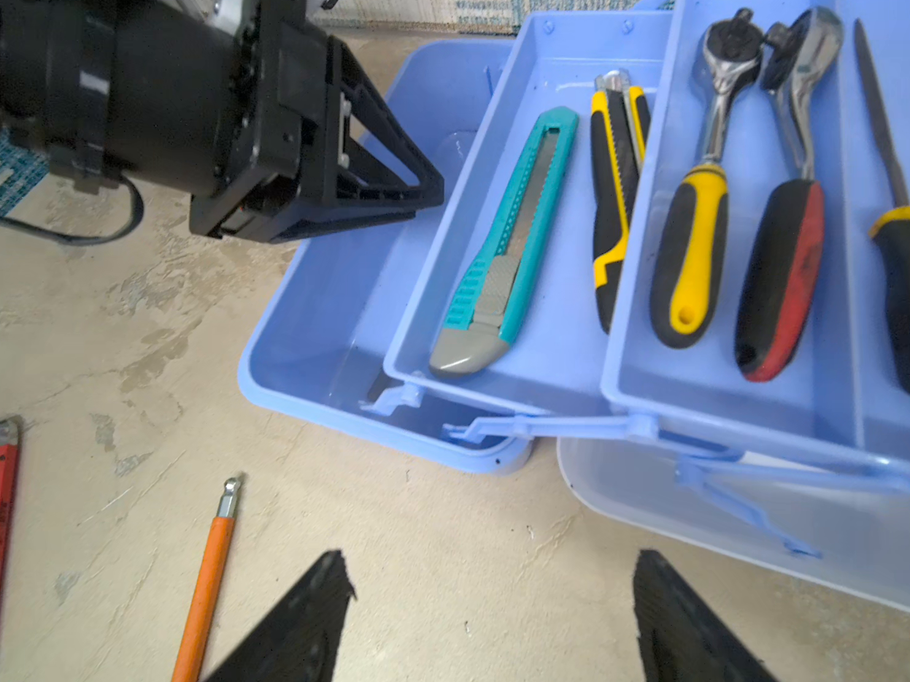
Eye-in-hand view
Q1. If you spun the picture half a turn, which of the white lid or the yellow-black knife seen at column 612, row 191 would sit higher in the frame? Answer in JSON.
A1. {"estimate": "the white lid"}

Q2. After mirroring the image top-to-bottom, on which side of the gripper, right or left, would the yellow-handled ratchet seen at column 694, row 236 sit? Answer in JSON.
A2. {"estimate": "right"}

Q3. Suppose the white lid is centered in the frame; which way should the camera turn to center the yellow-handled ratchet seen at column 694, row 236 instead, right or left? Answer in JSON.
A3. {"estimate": "left"}

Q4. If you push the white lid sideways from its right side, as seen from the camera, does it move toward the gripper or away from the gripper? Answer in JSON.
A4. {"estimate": "toward the gripper"}

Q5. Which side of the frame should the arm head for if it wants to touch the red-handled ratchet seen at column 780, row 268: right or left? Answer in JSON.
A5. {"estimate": "right"}

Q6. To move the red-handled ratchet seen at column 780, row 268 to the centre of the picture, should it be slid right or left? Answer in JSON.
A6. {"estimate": "left"}

